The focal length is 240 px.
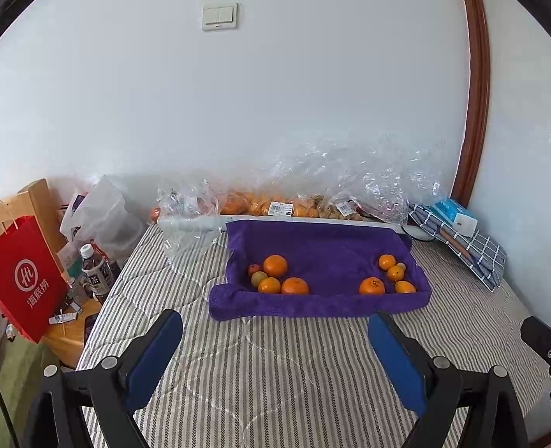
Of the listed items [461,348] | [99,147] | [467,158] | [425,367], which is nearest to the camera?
[425,367]

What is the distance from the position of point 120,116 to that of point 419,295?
2.645ft

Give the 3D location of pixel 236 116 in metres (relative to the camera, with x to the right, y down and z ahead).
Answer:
(-0.098, -0.272, 0.557)

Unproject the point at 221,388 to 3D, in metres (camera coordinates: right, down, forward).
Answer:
(-0.064, 0.190, 0.226)

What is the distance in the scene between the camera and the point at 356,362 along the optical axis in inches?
10.33

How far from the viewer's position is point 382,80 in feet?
1.716

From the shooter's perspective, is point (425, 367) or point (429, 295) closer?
point (425, 367)

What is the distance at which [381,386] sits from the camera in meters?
0.226

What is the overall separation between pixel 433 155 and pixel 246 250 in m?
0.471

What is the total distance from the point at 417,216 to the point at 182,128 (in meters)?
0.641

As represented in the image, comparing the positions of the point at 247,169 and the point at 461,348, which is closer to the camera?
the point at 461,348

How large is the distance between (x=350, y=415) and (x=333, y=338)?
0.116 metres

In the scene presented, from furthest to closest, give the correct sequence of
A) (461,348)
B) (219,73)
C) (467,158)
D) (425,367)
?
(467,158), (219,73), (461,348), (425,367)

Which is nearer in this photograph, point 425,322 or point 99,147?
point 425,322

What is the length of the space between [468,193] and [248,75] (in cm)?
79.1

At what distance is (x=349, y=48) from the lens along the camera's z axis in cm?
48.1

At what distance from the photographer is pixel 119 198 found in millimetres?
523

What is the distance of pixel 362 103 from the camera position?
55.4cm

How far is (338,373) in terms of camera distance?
24.8 cm

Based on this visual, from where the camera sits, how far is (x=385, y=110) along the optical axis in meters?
0.563

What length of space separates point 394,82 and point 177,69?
574 mm

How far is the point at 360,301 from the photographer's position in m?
0.322

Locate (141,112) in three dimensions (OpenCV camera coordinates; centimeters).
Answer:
(-35.6, -30.9, 52.1)
